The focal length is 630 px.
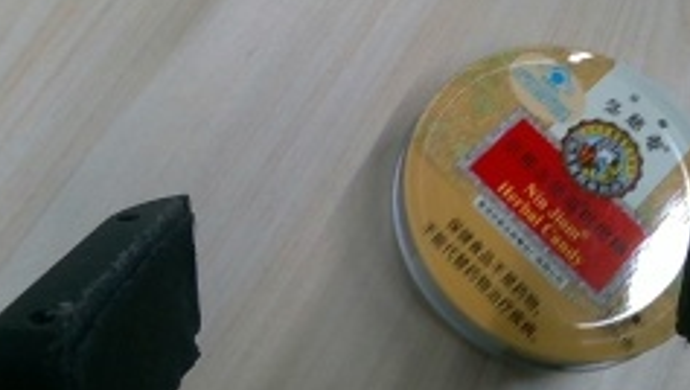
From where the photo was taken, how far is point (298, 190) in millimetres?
153

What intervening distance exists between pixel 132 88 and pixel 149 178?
0.97 inches

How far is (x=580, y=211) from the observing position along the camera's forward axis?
0.422ft

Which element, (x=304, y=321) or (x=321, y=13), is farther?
(x=321, y=13)

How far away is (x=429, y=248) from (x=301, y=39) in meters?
0.072

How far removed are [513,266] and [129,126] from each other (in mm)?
97

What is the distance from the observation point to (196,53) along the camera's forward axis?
0.164 metres

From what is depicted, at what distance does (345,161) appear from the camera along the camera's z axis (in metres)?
0.156

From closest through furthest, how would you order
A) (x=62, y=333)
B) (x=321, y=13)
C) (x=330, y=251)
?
(x=62, y=333) → (x=330, y=251) → (x=321, y=13)

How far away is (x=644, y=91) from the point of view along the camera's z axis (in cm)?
13.9

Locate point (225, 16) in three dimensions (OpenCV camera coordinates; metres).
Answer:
(-0.031, -0.047, 0.168)

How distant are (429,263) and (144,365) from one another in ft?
0.204

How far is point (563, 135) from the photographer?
13.4 centimetres

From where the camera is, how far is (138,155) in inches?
6.07

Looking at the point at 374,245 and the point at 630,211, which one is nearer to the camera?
the point at 630,211

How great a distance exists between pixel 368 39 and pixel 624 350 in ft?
0.324

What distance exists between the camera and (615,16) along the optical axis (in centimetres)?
17.4

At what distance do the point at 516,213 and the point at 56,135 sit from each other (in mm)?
109

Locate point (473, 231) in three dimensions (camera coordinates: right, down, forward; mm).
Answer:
(26, 7, 126)

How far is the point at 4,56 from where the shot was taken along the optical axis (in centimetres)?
16.1

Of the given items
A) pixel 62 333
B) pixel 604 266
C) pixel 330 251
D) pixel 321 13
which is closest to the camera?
pixel 62 333

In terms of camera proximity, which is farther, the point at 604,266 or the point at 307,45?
the point at 307,45

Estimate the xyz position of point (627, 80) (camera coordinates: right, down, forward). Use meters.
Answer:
(0.064, -0.026, 0.140)
